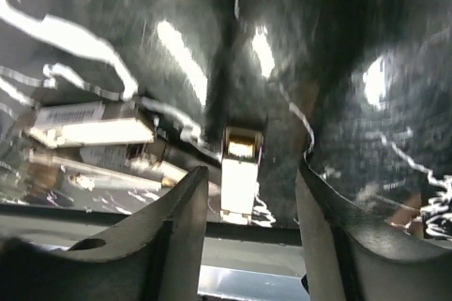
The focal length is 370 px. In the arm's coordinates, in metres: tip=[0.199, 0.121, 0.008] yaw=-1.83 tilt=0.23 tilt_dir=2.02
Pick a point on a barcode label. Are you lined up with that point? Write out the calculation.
Barcode label: pixel (88, 112)
Where the gripper would land: (251, 175)
Offset right in the image ≈ -0.058 m
Offset up in the image ≈ 0.030 m
Image right, in the arm's axes = (cos(yaw), sin(yaw)) = (cos(-1.83), sin(-1.83)) = (-0.256, -0.967)
Image up, in the arm's axes = (-sin(yaw), cos(yaw)) = (0.967, -0.256)
Move = offset right × image right + offset up × image up = -0.058 × (-0.256, -0.967) + 0.030 × (0.967, -0.256) = (0.044, 0.048) m
New position = tip + move = (0.199, 0.121) + (0.044, 0.048) = (0.243, 0.169) m
Distance to move = √(0.044² + 0.048²) = 0.065 m
Lined up (within 0.02 m)? 0.065 ≥ 0.02, so no
